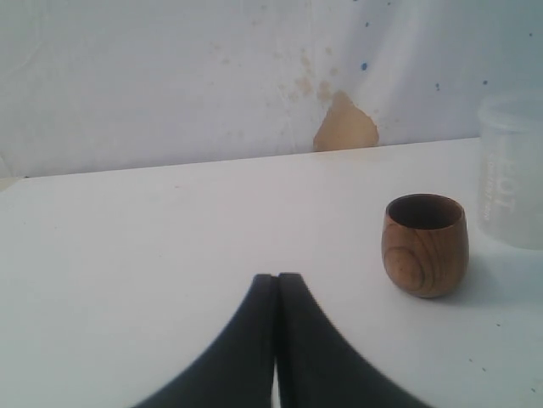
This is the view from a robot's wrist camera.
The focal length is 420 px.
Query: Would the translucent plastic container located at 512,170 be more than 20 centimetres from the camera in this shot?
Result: Yes.
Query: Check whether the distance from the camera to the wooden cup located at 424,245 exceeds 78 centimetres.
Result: No.
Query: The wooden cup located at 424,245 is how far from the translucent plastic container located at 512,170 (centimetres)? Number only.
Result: 13.6
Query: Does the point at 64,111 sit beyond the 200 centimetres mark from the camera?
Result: No.
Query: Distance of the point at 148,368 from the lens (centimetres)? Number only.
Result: 35.7
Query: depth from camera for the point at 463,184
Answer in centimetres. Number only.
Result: 54.8
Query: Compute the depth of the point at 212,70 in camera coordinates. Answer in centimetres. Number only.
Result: 64.9
